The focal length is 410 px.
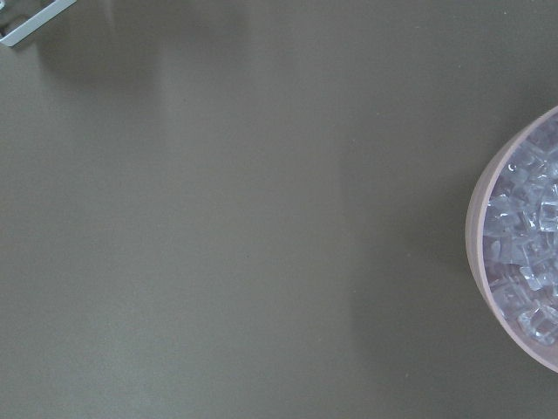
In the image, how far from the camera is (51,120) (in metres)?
0.373

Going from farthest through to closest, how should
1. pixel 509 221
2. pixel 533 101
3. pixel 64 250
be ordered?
1. pixel 64 250
2. pixel 533 101
3. pixel 509 221

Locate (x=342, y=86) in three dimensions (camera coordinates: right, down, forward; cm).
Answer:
(5.5, -10.9, 35.6)

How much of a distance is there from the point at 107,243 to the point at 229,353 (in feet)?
0.505

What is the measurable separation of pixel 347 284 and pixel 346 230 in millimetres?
49

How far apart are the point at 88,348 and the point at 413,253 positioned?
0.318 m

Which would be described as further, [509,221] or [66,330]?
[66,330]

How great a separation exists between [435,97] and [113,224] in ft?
1.020

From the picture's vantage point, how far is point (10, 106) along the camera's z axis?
0.374 meters

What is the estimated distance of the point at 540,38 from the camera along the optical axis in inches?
13.48

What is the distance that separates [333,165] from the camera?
1.184ft

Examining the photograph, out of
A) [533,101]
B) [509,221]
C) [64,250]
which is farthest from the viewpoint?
[64,250]

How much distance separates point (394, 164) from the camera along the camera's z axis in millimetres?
358

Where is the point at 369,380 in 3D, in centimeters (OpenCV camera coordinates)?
(8.3, 15.5, 37.4)

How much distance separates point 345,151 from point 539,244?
6.57 inches

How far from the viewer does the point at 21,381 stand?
0.394 meters

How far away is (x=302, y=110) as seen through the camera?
35.9 centimetres

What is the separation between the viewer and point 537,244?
0.996 ft

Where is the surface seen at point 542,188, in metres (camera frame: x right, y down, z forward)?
(0.190, -0.017, 0.293)

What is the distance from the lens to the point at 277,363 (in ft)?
1.239

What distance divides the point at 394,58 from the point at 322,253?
0.181 meters

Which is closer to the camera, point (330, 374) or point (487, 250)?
point (487, 250)
